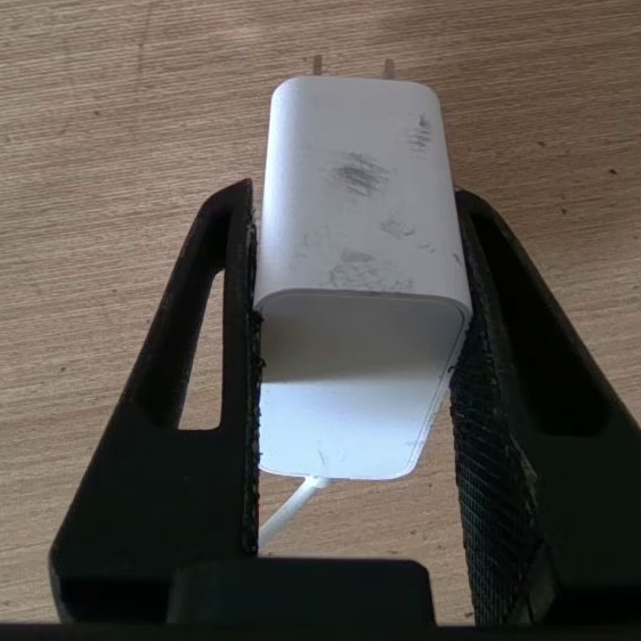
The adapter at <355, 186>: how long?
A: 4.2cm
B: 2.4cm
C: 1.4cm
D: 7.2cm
D
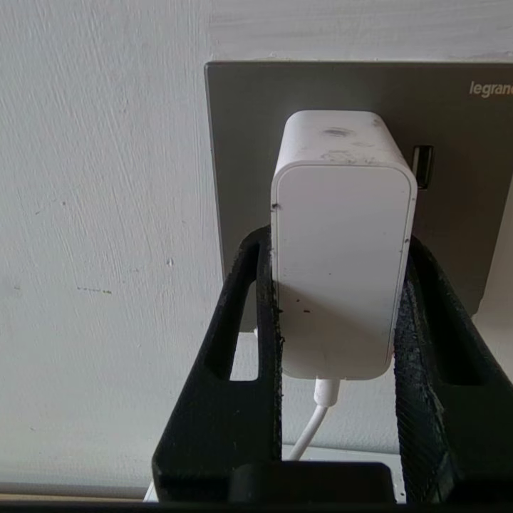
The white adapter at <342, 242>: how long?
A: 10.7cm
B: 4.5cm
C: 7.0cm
C
